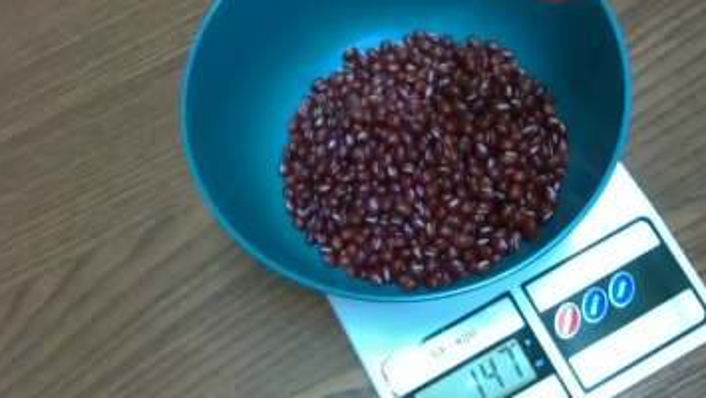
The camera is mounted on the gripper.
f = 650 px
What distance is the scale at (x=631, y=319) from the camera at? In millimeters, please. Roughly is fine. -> ~279 mm
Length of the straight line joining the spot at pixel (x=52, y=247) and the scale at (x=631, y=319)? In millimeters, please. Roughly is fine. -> ~299 mm
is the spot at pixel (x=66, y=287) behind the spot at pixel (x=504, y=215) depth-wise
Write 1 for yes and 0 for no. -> 1
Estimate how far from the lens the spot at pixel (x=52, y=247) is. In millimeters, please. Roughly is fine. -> ~358 mm
